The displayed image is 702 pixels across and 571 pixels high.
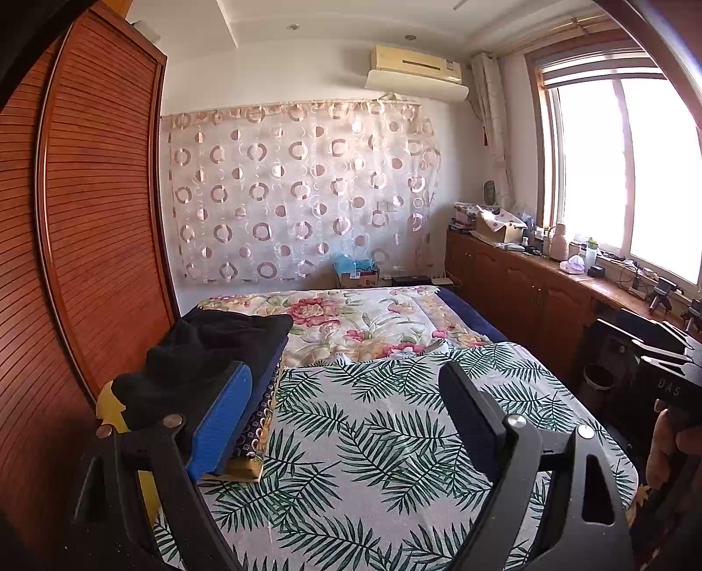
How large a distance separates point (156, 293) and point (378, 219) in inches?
64.64

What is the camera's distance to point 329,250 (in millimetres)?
2096

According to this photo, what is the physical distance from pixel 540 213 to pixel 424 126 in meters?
1.130

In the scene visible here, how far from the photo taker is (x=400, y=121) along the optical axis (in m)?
1.782

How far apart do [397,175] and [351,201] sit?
0.424 meters

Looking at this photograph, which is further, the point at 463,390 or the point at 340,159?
the point at 340,159

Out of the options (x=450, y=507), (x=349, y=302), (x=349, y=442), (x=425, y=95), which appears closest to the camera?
(x=450, y=507)

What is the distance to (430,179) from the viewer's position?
1.991 metres

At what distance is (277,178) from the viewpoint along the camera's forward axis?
182.2cm

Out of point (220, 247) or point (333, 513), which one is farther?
point (220, 247)

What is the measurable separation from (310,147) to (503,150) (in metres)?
1.519

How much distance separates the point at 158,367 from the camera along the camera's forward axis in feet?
0.982

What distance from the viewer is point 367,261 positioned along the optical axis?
83.18 inches

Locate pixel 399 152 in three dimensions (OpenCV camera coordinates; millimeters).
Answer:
(438, -1107, 1879)

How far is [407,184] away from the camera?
1979 mm

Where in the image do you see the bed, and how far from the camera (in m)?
[395, 439], 0.340 m

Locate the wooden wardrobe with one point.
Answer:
(101, 220)

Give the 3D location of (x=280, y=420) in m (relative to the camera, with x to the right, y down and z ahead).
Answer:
(-0.097, 0.190, 0.377)

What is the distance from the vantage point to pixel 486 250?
5.612 ft
